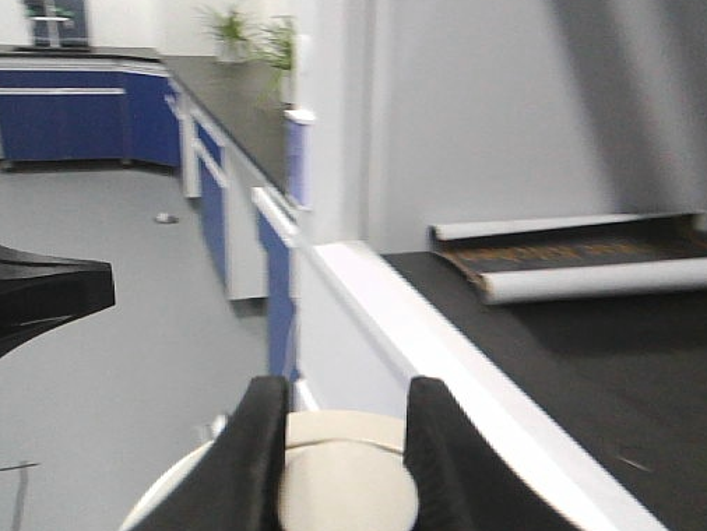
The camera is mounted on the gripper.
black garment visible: No
the surface at [386, 443] distance from viewpoint: 138 millimeters
round knob position in the image: [347, 519]
